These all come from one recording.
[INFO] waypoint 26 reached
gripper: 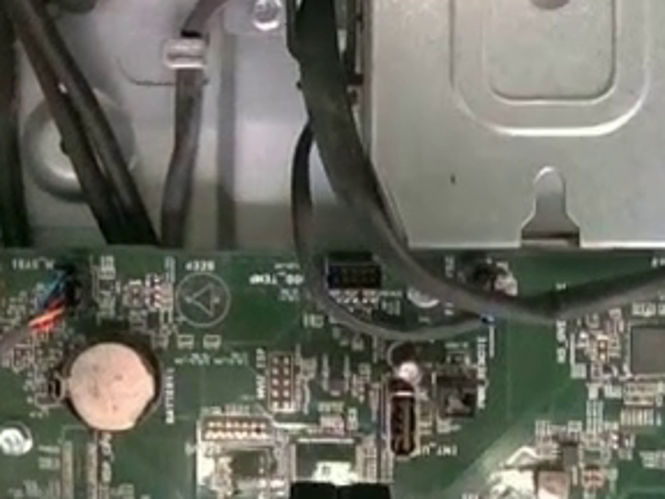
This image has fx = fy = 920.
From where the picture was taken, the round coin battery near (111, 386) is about 206 millimetres away.
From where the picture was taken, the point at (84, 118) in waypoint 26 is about 213 millimetres away.
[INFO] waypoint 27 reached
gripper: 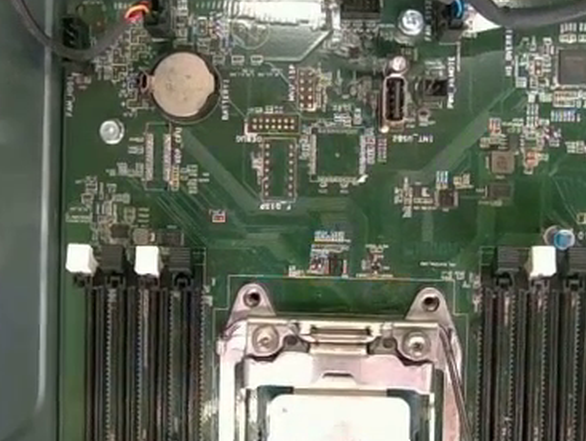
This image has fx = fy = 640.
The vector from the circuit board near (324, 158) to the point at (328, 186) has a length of 9 millimetres.
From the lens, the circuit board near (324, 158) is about 200 millimetres away.
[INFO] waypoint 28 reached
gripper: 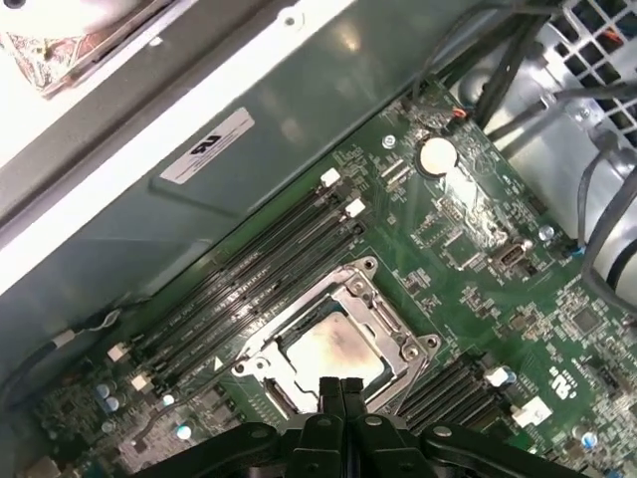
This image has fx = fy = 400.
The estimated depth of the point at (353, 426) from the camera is 115 millimetres.
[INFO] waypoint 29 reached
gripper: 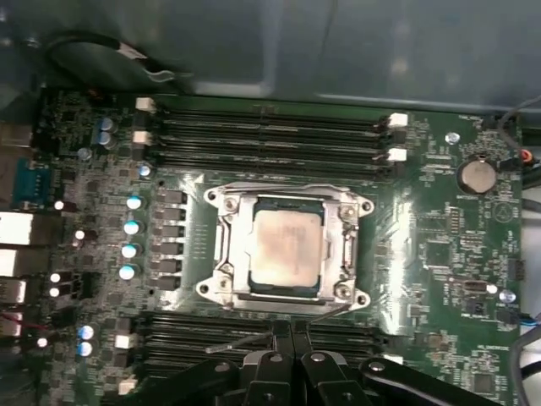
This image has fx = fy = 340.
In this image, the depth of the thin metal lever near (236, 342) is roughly 193 millimetres.
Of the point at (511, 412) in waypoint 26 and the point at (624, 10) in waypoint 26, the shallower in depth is the point at (624, 10) in waypoint 26.
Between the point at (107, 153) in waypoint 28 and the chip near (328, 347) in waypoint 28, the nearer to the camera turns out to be the point at (107, 153) in waypoint 28.
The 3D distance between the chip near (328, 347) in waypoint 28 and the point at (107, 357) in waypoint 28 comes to 129 millimetres.
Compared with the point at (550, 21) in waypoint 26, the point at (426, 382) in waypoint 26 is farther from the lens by 89 millimetres.
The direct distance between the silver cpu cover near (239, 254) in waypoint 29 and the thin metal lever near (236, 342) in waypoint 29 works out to 51 millimetres.
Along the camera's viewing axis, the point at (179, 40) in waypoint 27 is 203 millimetres out.
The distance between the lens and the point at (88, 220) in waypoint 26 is 225 millimetres.
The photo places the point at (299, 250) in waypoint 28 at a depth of 221 millimetres.
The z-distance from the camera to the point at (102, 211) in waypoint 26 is 217 millimetres.
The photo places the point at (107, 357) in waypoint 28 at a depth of 227 millimetres.
